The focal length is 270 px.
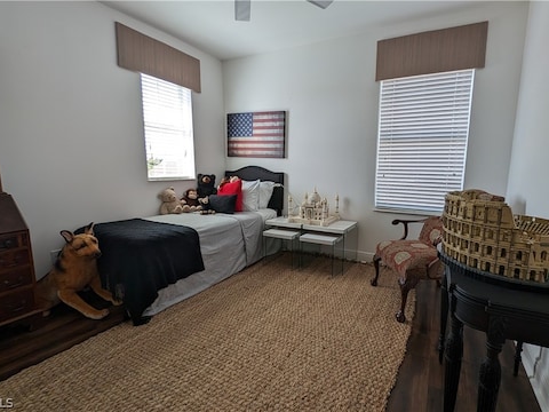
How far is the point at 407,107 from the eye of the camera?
2.90 metres

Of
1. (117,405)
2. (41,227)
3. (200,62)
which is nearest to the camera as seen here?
(117,405)

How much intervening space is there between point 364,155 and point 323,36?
1536mm

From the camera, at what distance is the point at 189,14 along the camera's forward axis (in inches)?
119

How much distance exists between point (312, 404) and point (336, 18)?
11.2 ft

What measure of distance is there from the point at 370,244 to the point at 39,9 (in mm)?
3930

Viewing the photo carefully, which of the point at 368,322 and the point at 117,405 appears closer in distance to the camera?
the point at 117,405

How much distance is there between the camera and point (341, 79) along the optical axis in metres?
3.28

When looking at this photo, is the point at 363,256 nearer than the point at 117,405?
No

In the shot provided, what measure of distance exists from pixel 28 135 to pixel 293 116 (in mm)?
2664

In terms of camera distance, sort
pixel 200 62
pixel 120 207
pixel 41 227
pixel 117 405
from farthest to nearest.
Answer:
pixel 200 62 > pixel 120 207 > pixel 41 227 > pixel 117 405

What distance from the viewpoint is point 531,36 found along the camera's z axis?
2.01 meters

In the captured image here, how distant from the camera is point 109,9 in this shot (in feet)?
9.81

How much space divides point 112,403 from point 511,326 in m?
1.86

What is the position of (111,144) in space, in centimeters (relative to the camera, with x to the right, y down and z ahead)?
(-169, -65, 313)

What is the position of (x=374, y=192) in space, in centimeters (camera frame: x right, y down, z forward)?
(128, -17, 321)

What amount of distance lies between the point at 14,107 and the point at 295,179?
9.09ft

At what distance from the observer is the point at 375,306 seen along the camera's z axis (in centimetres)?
227

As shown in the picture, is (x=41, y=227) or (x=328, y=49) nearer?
(x=41, y=227)

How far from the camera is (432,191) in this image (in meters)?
2.83

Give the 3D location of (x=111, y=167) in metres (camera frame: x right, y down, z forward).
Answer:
(-1.70, -0.41, 3.16)

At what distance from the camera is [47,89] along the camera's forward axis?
2672 millimetres

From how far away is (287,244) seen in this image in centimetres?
399
